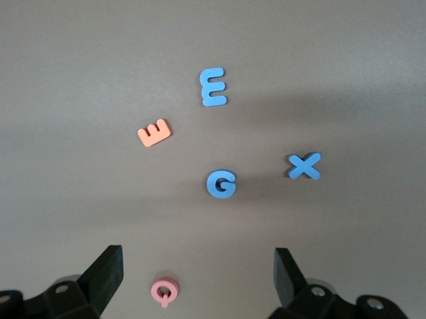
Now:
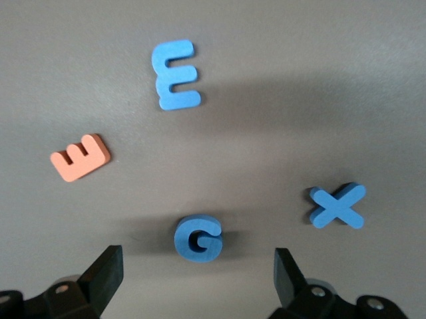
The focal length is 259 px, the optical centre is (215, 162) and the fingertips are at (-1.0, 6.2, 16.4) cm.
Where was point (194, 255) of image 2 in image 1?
[218, 193]
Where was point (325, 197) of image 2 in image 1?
[297, 159]
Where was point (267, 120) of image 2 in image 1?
[264, 114]
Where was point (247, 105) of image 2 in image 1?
[252, 104]
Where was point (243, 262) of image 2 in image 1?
[247, 198]
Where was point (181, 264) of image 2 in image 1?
[210, 199]
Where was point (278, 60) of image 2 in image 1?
[271, 80]
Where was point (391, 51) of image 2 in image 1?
[336, 76]
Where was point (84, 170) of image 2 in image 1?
[156, 140]
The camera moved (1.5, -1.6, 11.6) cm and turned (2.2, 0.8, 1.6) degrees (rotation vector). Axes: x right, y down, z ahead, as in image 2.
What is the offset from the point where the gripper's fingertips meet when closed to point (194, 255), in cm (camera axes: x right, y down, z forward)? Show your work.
Same point in image 1: (218, 193)
Lens distortion: small
Corrected for the turn = (218, 193) rotated by (-2.2, -0.8, -1.6) degrees = (215, 203)
Parallax in y = 203 - 255 = -52 px
Pixels from centre = 203 - 162 = 41 px
Depth = (focal length * move down - pixels from centre * move ahead) / parallax = (259 * (-1.6) - 41 * 11.6) / (-52) = (-414.4 - 475.6) / (-52) = -890 / (-52) = 17.1 cm
Right of the camera = (x - centre x) * depth / focal length = (194 - 215) * 17.1 / 259 = -1.4 cm
Down from the camera = (y - centre y) * depth / focal length = (255 - 162) * 17.1 / 259 = 6.1 cm
Offset = (right, down, depth) - fingertips = (-1.4, 6.1, 17.1) - (-1.0, 6.2, 16.4) = (-0.4, -0.1, 0.7) cm
Would closing now pinch that exact spot? maybe
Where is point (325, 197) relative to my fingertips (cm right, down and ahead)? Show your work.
Same point in image 1: (297, 159)
Lens distortion: small
Corrected for the turn = (297, 159) rotated by (-2.2, -0.8, -1.6) degrees = (293, 167)
Parallax in x = 293 - 325 = -32 px
Pixels from centre = 293 - 215 = 78 px
Depth = (focal length * move right - pixels from centre * move ahead) / parallax = (259 * 1.5 - 78 * 11.6) / (-32) = (388.5 - 904.8) / (-32) = -516.3 / (-32) = 16.1 cm
Right of the camera = (x - centre x) * depth / focal length = (325 - 215) * 16.1 / 259 = 6.8 cm
Down from the camera = (y - centre y) * depth / focal length = (197 - 162) * 16.1 / 259 = 2.2 cm
Offset = (right, down, depth) - fingertips = (6.8, 2.2, 16.1) - (-1.0, 6.2, 16.4) = (7.8, -4.0, -0.3) cm
Would closing now pinch that exact spot? no
